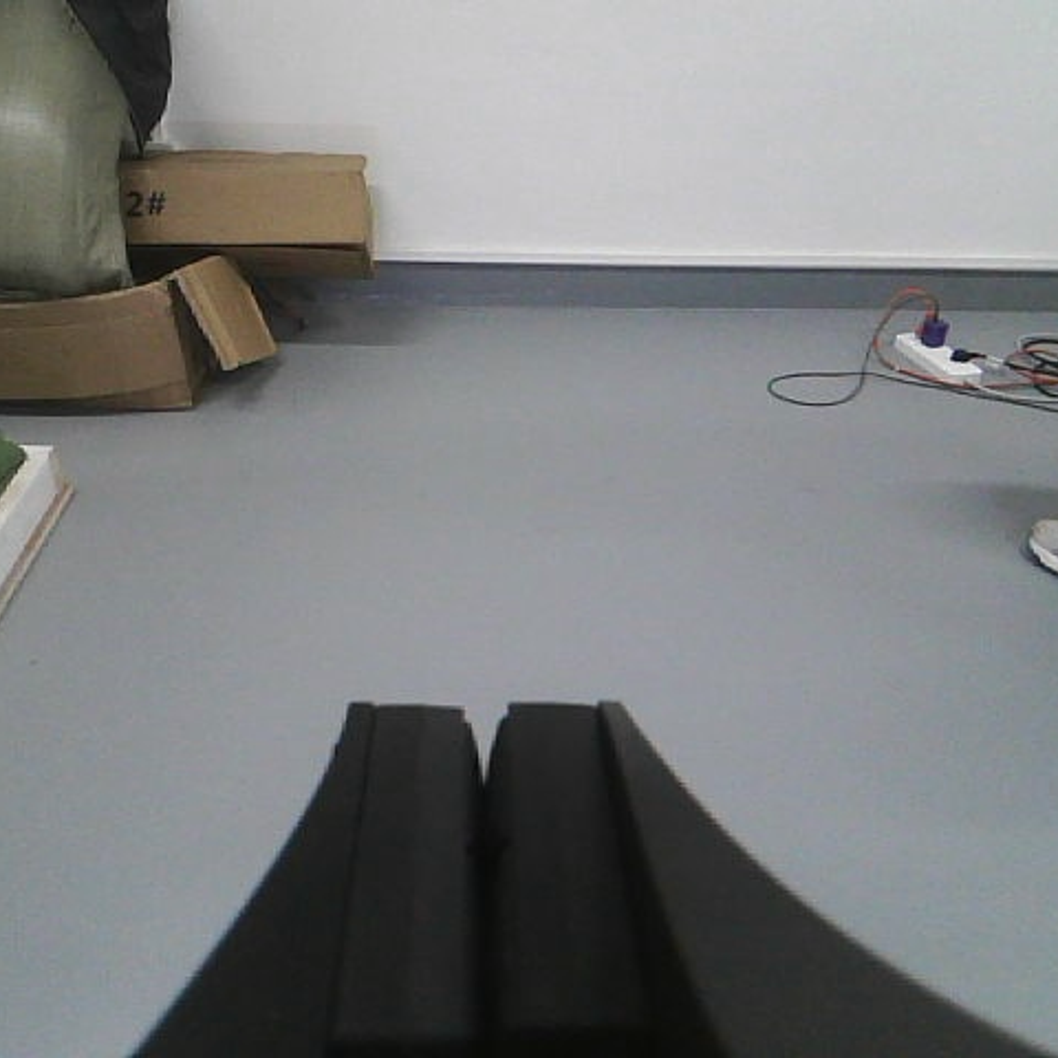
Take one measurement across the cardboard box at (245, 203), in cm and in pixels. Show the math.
Real size ≈ 25.5 cm
Endpoints: (245, 153), (245, 272)
Size in pixels = 272 - 153 = 119 px
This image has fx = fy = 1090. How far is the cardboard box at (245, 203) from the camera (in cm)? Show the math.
Distance = focal length · real size / size in pixels = 1090 · 25.5 / 119 = 233.6 cm
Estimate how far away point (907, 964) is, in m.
1.101
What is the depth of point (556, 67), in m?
2.331
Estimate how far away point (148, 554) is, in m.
1.729
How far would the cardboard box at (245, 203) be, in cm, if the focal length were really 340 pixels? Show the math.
Distance = focal length · real size / size in pixels = 340 · 25.5 / 119 = 72.9 cm
